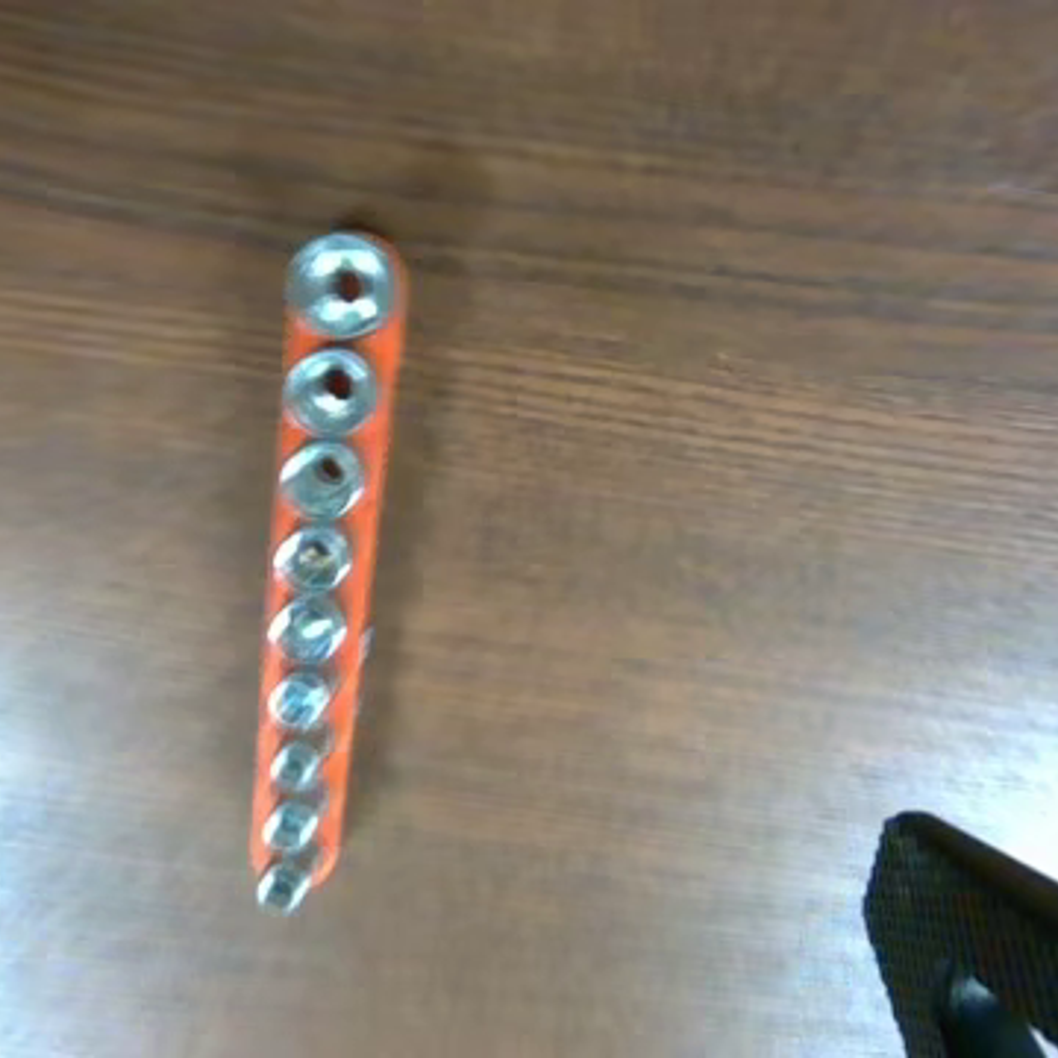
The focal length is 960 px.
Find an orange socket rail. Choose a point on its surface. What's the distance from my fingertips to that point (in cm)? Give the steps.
Where the fingertips would meet: pixel (416, 868), depth ≈ 9.5 cm
Orange socket rail: pixel (348, 292), depth ≈ 15.0 cm
Forward = object depth − fingertip depth = 15.0 − 9.5 = 5.5 cm
Right of the fingertips ≈ -1.1 cm
Down from the fingertips ≈ -7.1 cm
Distance = √(forward² + right² + down²) = √(5.5² + (-1.1)² + (-7.1)²) = 9.0 cm
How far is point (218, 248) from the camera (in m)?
0.164
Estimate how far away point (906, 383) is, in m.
0.163
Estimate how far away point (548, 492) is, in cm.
17.1
